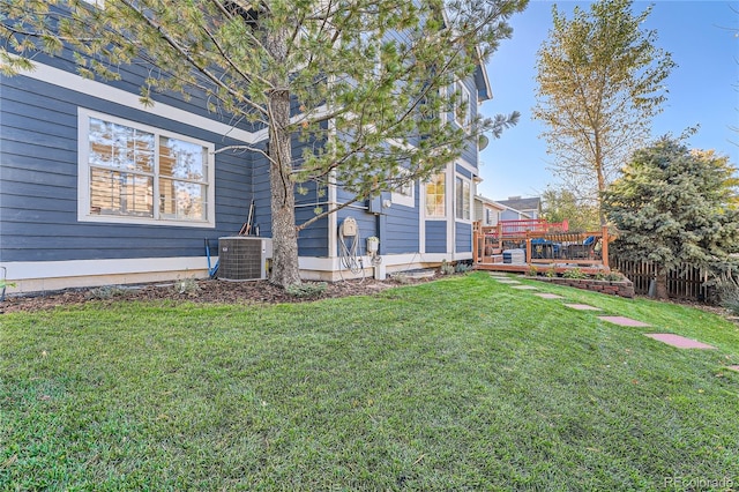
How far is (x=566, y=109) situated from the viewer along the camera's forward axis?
1319 centimetres

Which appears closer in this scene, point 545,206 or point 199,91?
point 199,91

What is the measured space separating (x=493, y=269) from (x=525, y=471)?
8.01 meters

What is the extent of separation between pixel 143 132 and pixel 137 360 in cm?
463

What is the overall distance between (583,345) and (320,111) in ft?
17.2

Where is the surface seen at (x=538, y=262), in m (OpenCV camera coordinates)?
(4.73, 0.47, 8.48)

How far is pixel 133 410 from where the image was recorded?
1.64 metres

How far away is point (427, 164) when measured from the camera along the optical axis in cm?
388

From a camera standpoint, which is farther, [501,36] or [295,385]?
[501,36]

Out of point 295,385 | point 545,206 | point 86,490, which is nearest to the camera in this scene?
point 86,490

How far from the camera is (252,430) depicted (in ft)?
5.08

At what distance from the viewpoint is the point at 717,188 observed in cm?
795

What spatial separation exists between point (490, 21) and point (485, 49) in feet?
0.89

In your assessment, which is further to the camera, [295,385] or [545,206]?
[545,206]

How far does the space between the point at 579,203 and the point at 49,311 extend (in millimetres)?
17282

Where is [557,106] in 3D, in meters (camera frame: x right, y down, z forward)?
(8.28, -6.14, 13.38)

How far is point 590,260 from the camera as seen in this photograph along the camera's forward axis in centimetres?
788

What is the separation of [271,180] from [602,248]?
27.5 ft

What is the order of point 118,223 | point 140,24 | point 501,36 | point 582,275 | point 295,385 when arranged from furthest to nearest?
1. point 582,275
2. point 118,223
3. point 501,36
4. point 140,24
5. point 295,385

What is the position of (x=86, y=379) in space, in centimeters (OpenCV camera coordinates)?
(-178, 84, 191)

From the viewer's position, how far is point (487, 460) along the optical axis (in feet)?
4.71

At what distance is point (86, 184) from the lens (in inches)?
177

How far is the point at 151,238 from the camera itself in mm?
5191
